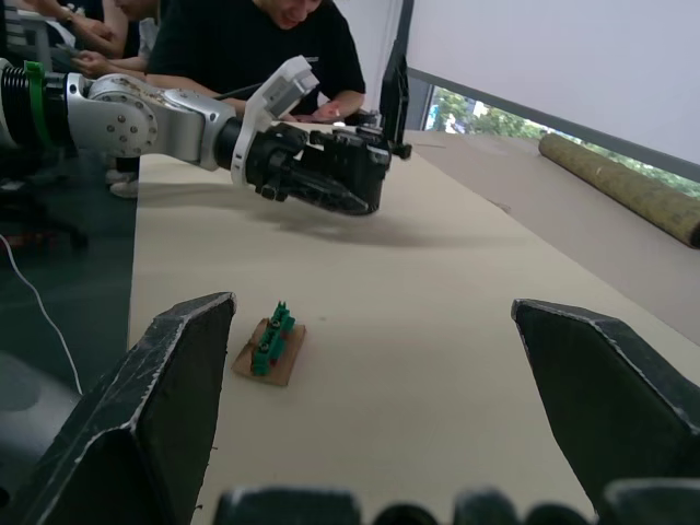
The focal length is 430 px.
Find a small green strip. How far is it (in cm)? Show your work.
Pixel: (33, 68)
Edge pixels: (32, 61), (47, 146)
Apparent span = √((47 − 32)² + (146 − 61)²) = 86 px
Actual span ≈ 6.2 cm
Depth = focal length × actual span ÷ apparent span = 430 × 6.2 ÷ 86 = 31.0 cm
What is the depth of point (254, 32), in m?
0.922
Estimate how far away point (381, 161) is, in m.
0.350
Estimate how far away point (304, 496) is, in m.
0.049
